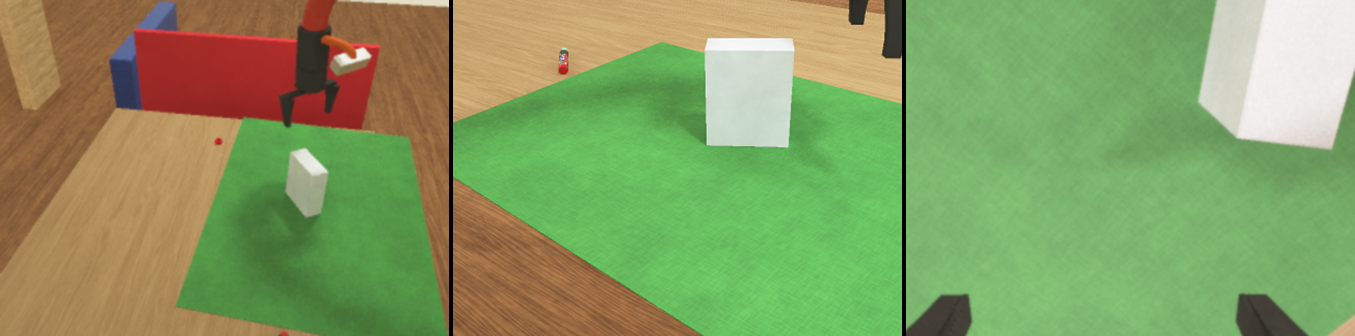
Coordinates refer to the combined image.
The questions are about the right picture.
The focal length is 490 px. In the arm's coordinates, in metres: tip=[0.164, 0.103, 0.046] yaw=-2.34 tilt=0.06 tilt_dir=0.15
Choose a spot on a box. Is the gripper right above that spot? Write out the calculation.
Box: pixel (1289, 36)
Spot straight below the gripper: (1113, 197)
Offset right in the picture ~ 0.057 m
Offset up in the picture ~ 0.085 m
Picture right, in the arm's axes = (cos(yaw), sin(yaw)) = (cos(-2.34), sin(-2.34)) = (-0.696, -0.718)
Picture up, in the arm's axes = (-sin(yaw), cos(yaw)) = (0.718, -0.696)
Move = offset right * picture right + offset up * picture up = 0.057 * (-0.696, -0.718) + 0.085 * (0.718, -0.696) = (0.021, -0.100) m
Goal = tip + move = (0.164, 0.103) + (0.021, -0.100) = (0.185, 0.003) m
Length of the move = sqrt(0.021**2 + (-0.100)**2) = 0.102 m
Lined up (within 0.02 m)? 0.102 >= 0.02, so no
